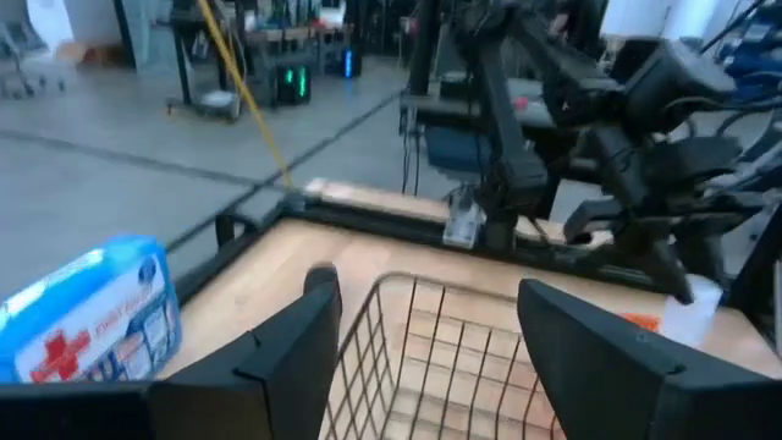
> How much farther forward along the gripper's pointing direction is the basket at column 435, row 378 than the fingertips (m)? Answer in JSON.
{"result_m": 0.241}
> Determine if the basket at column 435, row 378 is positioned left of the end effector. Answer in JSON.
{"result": false}
